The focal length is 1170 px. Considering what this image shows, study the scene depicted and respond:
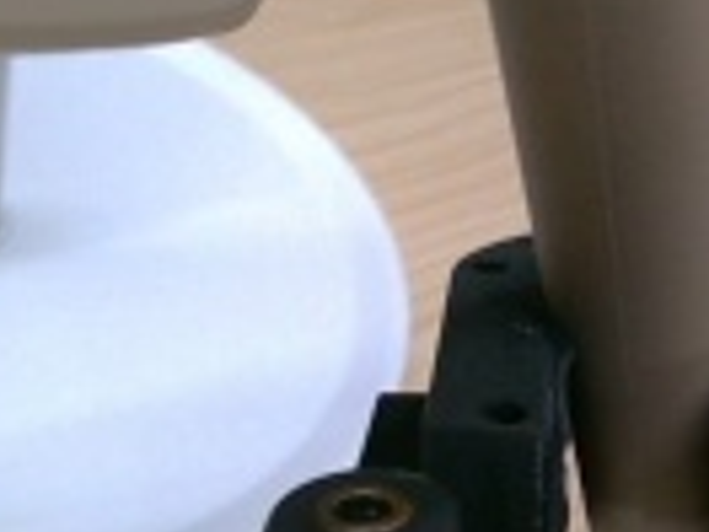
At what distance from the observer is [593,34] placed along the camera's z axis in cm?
7.5

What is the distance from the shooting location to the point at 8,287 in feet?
0.87

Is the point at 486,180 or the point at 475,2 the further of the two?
the point at 475,2

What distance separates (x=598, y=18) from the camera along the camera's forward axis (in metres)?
0.07

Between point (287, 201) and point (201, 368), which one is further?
point (287, 201)

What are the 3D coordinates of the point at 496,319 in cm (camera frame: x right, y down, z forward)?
(1.2, 0.4, 9.6)

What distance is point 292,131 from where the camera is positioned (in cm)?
33.4

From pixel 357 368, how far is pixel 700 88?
20.4 cm

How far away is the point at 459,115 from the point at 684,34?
31.7cm

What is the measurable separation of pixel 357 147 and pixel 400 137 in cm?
1.9

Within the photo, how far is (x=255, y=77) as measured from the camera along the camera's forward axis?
349 mm

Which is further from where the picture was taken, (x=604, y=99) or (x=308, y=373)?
(x=308, y=373)

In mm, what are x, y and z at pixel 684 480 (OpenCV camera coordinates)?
(28, 18, 96)

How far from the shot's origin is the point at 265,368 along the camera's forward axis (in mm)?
269

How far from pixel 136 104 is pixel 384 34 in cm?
11.7

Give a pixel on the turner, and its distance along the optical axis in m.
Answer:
(636,233), 0.083 m

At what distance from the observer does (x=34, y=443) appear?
0.784 ft

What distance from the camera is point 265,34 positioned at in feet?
1.28
